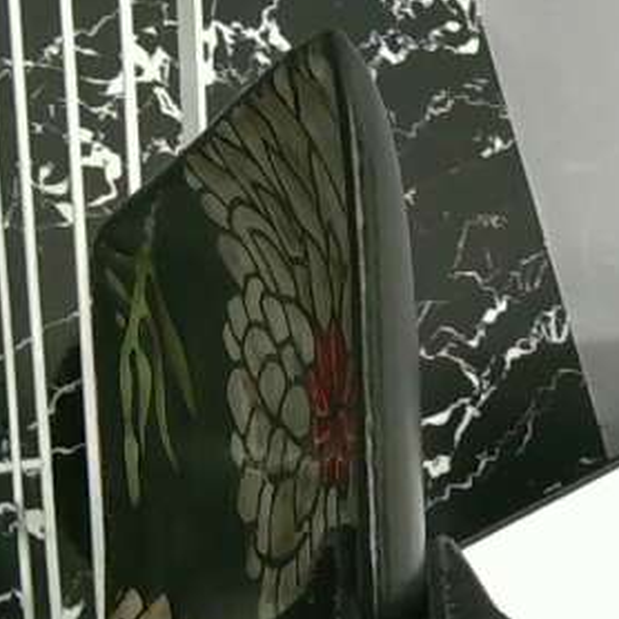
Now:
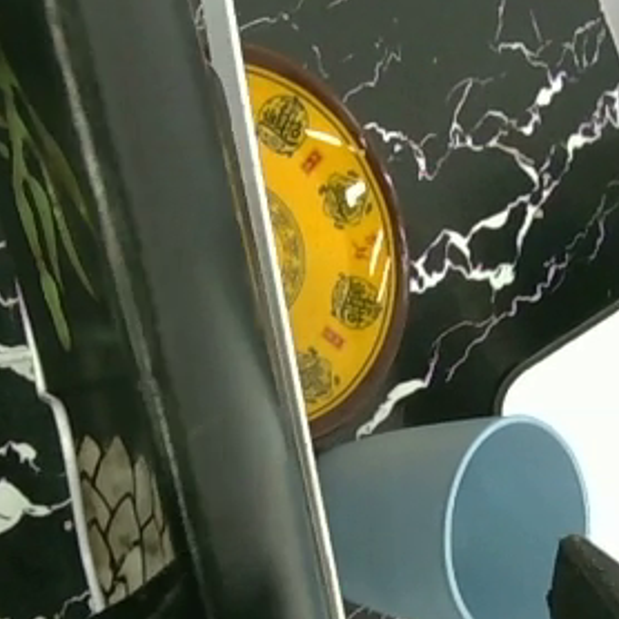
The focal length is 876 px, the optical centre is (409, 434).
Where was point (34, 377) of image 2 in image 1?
[44, 535]
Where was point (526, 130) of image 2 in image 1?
[472, 343]
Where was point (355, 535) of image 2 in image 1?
out of view
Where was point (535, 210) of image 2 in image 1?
[473, 410]
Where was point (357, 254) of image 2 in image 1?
hidden
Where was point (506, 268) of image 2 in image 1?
[444, 459]
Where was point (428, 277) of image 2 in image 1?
hidden
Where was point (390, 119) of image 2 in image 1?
hidden
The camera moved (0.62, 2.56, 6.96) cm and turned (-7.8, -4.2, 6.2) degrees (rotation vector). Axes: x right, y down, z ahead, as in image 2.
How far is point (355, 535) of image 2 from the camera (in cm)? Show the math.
Match in image 1: out of view, so can't triangulate
Depth ≈ 30.7 cm
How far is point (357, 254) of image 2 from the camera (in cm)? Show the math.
Match in image 1: hidden, so can't triangulate
Depth ≈ 37.2 cm
